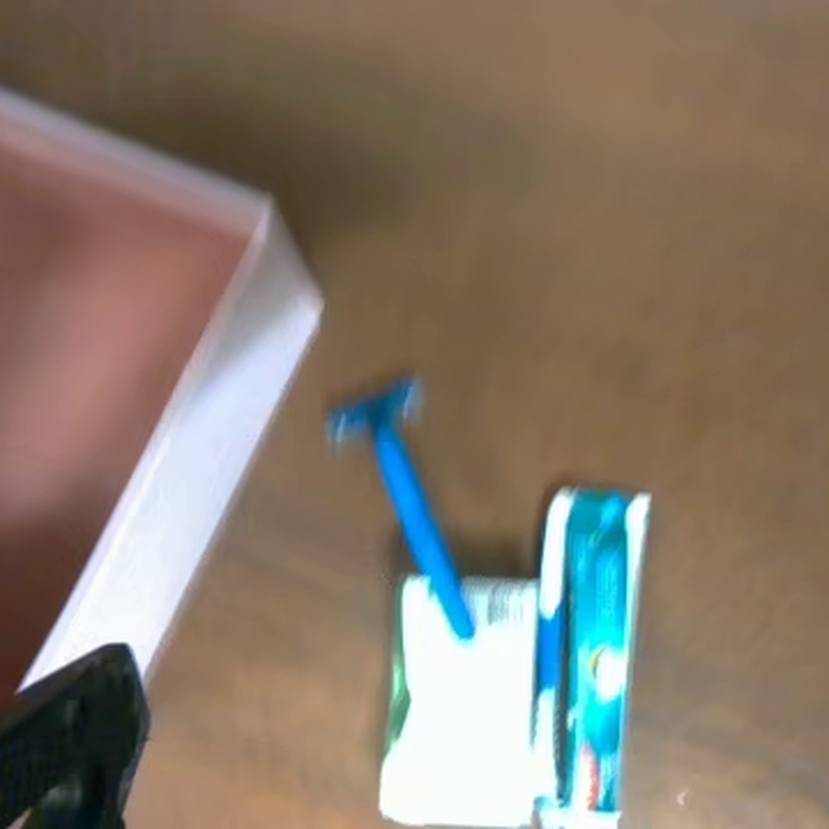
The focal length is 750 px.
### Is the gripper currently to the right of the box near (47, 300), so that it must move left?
Yep

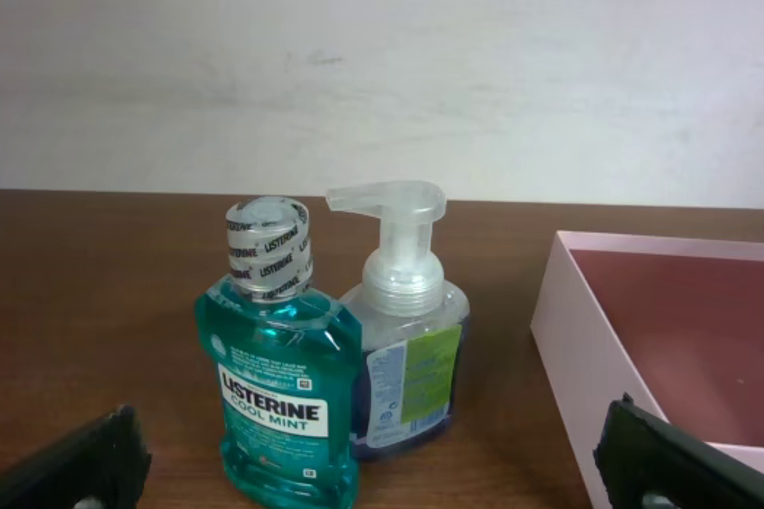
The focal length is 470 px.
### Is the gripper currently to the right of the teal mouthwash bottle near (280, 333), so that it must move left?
Yep

